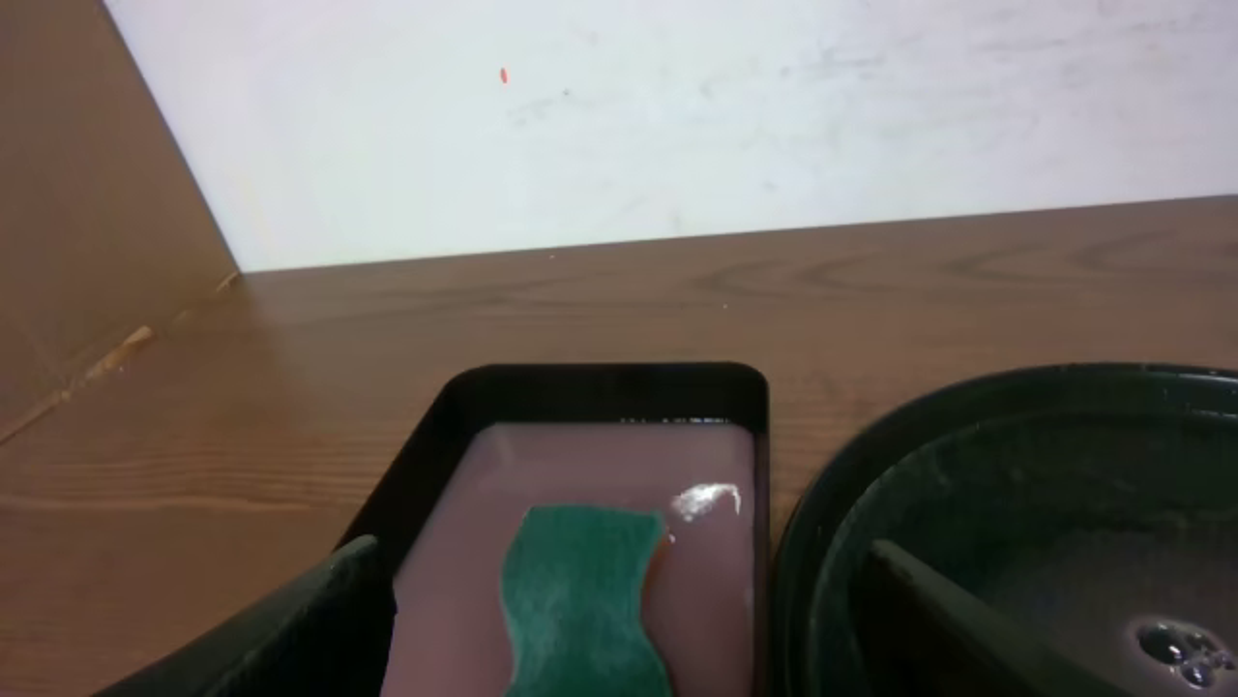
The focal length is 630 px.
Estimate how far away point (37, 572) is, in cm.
34.6
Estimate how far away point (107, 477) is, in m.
0.41
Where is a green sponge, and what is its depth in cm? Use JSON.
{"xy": [583, 550], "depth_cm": 26.9}
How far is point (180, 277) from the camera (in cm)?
62.3
